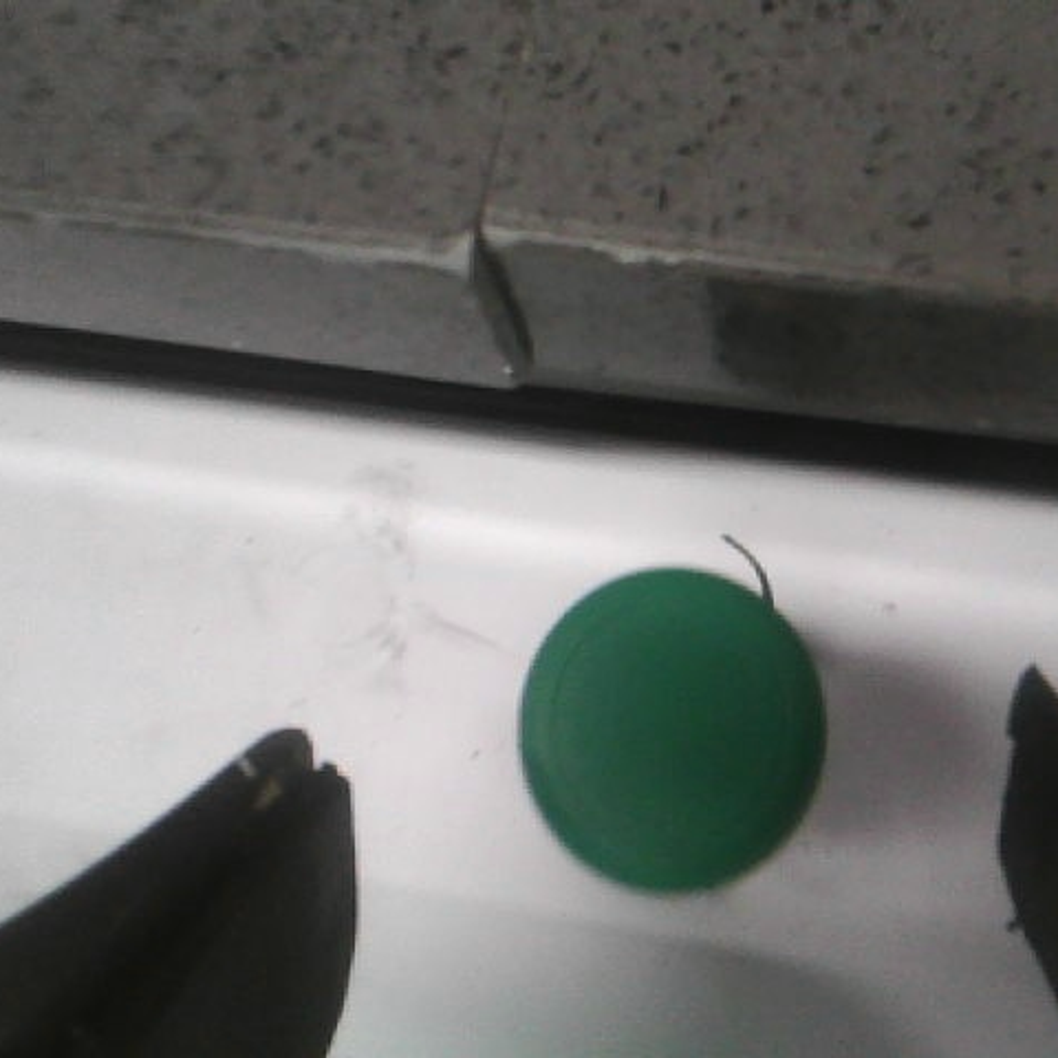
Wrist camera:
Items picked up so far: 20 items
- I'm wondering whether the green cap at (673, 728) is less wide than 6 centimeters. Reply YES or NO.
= YES
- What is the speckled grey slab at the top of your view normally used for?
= As a countertop work surface
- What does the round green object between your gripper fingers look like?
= It looks like a plastic bottle cap.
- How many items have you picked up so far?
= 20 items
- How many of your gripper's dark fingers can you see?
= Two
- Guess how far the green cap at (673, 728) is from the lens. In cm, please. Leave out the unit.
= 13.4
